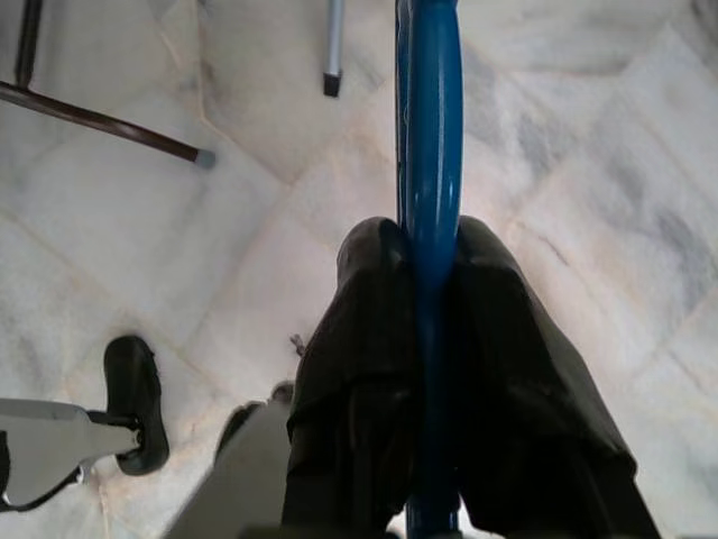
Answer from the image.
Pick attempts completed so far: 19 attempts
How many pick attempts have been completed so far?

So far, 19 attempts have been completed.

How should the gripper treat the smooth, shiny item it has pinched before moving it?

Keep a firm, steady grip so it doesn't slip.

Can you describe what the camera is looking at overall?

The camera looks down past two dark gripper fingers closed around a glossy blue, curved object. Below is a pale, marble-patterned floor with grey and tan veining. Furniture-like legs show near the top, and a dark shoe-like shape with a pale grey piece beside it is at the lower left.

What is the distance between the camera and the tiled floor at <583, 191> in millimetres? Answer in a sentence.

The tiled floor at <583, 191> lies at roughly 645 mm from the camera.

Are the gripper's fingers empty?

No, they're holding something.

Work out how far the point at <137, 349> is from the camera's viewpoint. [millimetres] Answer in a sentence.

The distance between the camera and the point at <137, 349> comes out to 634 mm.

